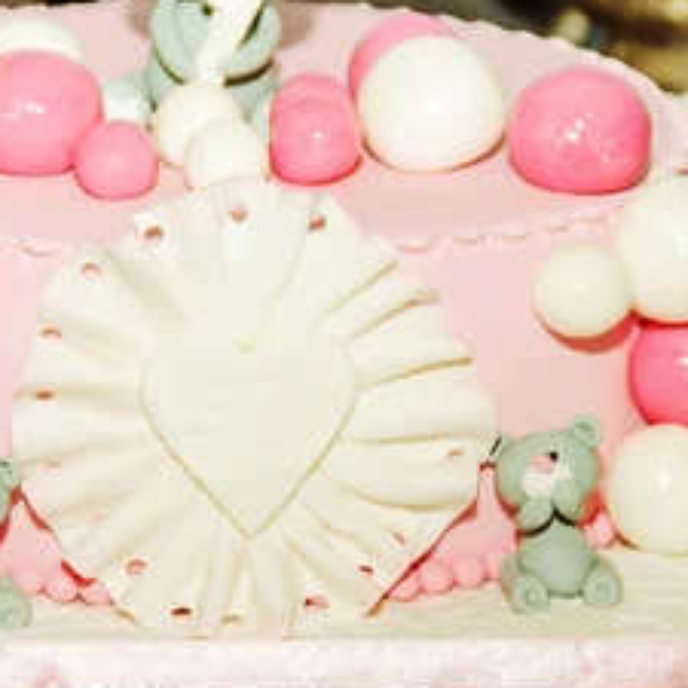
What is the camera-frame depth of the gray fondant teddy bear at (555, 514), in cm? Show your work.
Opposite edges: (578, 417), (606, 608)
Physical size across the view ≈ 6.2 cm
Apparent size = √((606 - 578)² + (608 - 417)²) = 193 px
Focal length ≈ 2490 px
Distance from the camera = focal length × physical size / apparent size = 2490 × 6.2 / 193 = 80.0 cm
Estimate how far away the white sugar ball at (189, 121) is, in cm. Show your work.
Opposite edges: (156, 148), (227, 92)
Physical size across the view ≈ 3.1 cm
Apparent size = √((227 - 156)² + (148 - 92)²) = 90 px
Distance from the camera = focal length × physical size / apparent size = 2490 × 3.1 / 90 = 85.8 cm
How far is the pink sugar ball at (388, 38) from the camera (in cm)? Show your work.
Opposite edges: (348, 90), (449, 25)
Physical size across the view ≈ 4.5 cm
Apparent size = √((449 - 348)² + (90 - 25)²) = 120 px
Distance from the camera = focal length × physical size / apparent size = 2490 × 4.5 / 120 = 93.4 cm
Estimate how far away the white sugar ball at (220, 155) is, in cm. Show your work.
Opposite edges: (183, 155), (268, 155)
Physical size across the view ≈ 2.8 cm
Apparent size = 268 - 183 = 85 px
Distance from the camera = focal length × physical size / apparent size = 2490 × 2.8 / 85 = 82.0 cm
